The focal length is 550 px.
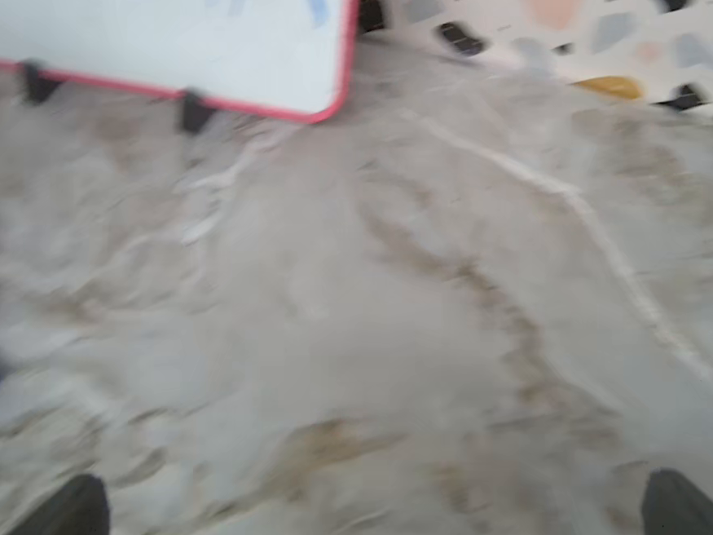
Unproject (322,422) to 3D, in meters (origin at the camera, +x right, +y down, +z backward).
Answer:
(-0.016, 0.069, -0.284)

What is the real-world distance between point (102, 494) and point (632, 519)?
236mm

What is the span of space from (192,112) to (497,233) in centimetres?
23.1

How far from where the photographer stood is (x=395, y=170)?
385 mm

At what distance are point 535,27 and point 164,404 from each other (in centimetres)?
39.3

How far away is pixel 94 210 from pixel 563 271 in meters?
0.304

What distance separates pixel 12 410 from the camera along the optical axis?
0.293 meters

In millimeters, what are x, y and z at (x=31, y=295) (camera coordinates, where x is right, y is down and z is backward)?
(-188, 13, -331)

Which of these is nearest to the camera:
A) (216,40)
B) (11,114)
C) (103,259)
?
(103,259)

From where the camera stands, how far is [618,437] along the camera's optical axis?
10.86 inches

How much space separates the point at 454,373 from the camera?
0.298m

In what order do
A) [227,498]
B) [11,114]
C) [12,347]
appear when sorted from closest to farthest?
[227,498]
[12,347]
[11,114]

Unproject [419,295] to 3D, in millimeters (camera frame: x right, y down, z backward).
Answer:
(37, 13, -324)

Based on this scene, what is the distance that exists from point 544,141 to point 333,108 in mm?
160

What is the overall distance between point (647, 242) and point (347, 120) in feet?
0.739

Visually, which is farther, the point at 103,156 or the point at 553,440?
the point at 103,156

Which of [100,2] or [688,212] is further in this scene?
[100,2]

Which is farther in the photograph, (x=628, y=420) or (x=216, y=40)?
(x=216, y=40)

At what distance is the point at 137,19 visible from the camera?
391mm

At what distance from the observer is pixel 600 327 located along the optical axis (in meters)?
0.310

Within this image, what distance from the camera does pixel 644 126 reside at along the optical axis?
0.408 metres

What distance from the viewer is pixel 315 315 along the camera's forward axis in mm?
320

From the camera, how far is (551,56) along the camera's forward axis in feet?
1.515
